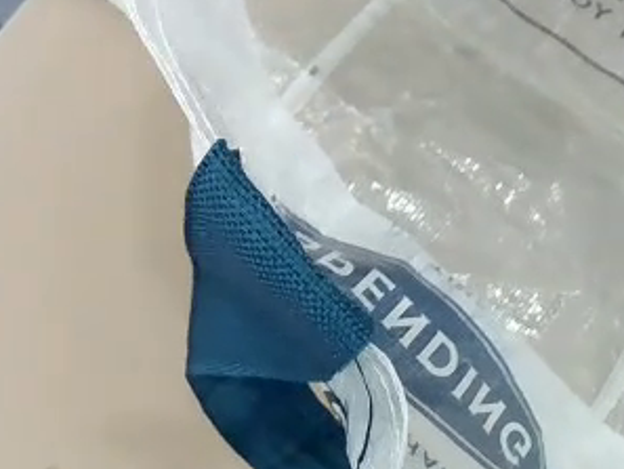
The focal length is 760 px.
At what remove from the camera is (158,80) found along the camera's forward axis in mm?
407

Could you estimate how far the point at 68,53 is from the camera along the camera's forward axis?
411 mm

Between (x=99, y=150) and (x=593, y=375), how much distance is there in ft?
0.932

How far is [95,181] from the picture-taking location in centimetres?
39.8

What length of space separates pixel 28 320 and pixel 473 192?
24.3 cm

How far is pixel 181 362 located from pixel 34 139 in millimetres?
148

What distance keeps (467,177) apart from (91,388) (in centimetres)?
22.2

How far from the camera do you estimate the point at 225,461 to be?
0.371 m

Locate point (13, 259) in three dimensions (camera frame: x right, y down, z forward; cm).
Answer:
(-16.2, 1.1, 39.2)

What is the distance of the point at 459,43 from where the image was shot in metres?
0.388

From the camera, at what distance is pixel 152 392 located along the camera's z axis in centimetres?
37.8

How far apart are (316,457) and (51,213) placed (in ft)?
0.939

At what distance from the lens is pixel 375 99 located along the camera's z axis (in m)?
0.390

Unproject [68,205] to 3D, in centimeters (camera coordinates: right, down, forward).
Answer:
(-13.1, -1.8, 39.6)

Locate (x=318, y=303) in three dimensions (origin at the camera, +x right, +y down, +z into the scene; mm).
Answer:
(1, 12, 131)

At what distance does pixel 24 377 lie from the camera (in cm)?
38.1

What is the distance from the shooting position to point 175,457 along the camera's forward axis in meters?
0.372

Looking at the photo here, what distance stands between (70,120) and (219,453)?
0.195 metres
